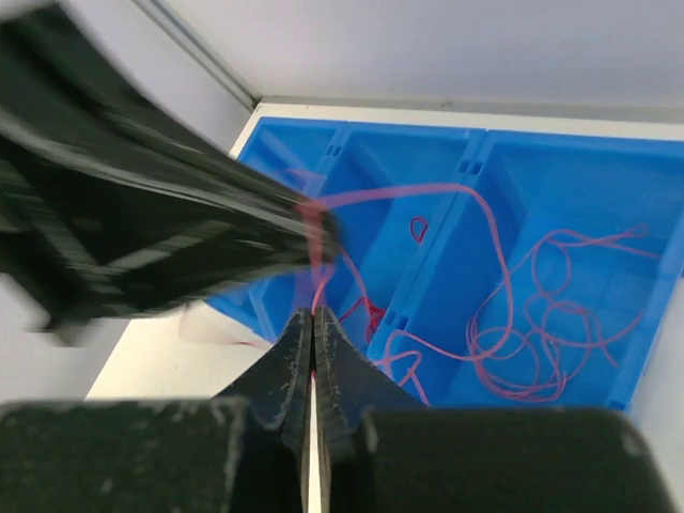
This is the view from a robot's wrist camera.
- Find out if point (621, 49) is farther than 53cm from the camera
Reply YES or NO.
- NO
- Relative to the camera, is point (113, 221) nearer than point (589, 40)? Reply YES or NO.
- YES
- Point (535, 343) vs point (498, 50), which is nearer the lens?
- point (535, 343)
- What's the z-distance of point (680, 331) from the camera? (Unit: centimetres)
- 35.1cm
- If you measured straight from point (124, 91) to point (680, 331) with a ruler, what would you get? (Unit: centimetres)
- 39.6cm
